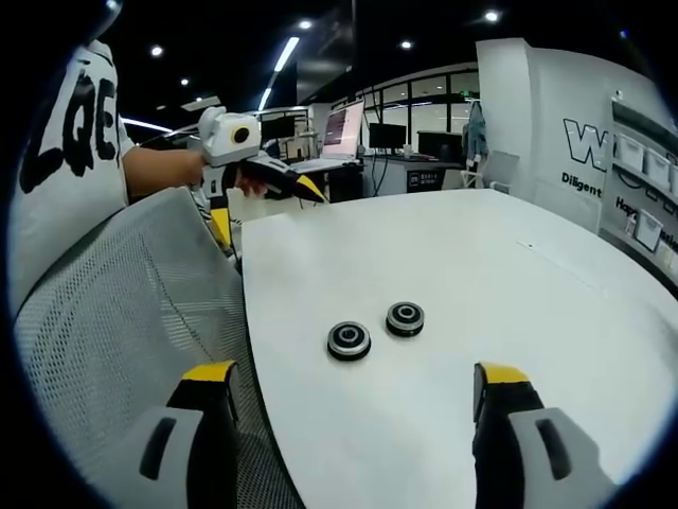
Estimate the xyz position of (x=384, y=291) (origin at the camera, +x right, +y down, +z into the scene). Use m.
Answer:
(0.050, 0.043, 0.307)

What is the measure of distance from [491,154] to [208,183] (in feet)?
8.695

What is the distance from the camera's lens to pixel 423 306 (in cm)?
27.4

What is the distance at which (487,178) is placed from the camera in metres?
2.033

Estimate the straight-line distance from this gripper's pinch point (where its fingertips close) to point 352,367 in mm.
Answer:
88

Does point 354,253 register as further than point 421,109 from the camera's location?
No

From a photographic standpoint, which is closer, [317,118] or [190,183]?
[190,183]

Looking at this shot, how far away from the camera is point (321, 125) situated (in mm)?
4407

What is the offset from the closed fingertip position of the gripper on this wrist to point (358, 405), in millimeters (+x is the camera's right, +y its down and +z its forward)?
(5, 64, 40)

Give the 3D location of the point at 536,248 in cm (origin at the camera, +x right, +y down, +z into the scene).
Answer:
(46.0, -2.8, 40.4)

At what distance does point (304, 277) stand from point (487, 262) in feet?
1.079

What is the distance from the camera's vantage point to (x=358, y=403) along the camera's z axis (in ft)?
0.548

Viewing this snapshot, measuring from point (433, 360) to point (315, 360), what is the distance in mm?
121

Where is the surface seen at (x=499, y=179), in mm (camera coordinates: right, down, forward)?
(1637, -870, 1912)

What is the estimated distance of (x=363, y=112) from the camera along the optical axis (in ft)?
2.188

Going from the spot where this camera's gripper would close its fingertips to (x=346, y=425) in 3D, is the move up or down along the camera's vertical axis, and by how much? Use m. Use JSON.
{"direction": "down", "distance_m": 0.074}

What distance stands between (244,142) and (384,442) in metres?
0.360

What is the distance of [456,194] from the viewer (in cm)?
82.3

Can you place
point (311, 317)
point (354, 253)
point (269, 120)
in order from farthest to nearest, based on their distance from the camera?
point (269, 120)
point (354, 253)
point (311, 317)

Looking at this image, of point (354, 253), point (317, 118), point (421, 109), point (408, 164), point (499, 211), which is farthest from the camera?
point (317, 118)

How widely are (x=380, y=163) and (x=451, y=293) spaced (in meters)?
2.291

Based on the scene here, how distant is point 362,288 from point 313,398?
17.1 centimetres

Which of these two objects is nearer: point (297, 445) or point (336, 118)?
point (297, 445)

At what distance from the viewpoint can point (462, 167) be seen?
7.083 ft

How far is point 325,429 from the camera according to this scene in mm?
144

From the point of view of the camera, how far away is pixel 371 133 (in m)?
2.386

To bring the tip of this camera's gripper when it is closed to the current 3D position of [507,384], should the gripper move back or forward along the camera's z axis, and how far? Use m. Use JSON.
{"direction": "back", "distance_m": 0.057}
